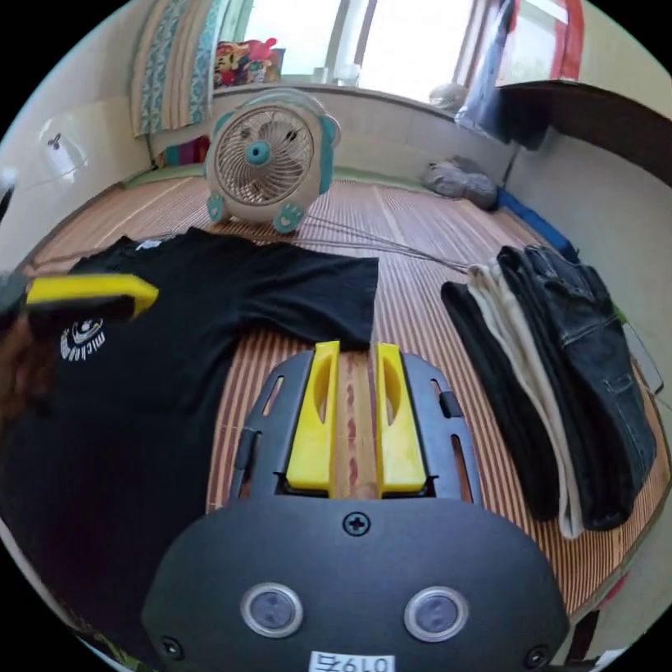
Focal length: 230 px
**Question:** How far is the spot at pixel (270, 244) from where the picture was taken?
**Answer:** 0.585 metres

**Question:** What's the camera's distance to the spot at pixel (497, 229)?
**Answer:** 1.148 metres

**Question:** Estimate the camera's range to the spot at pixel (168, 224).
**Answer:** 0.718 metres

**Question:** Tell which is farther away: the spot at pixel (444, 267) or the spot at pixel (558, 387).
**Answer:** the spot at pixel (444, 267)

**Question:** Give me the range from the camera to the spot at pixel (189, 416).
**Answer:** 0.302 metres

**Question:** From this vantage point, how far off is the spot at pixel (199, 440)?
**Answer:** 0.282 metres

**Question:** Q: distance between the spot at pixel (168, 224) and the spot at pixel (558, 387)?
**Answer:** 1.229 metres

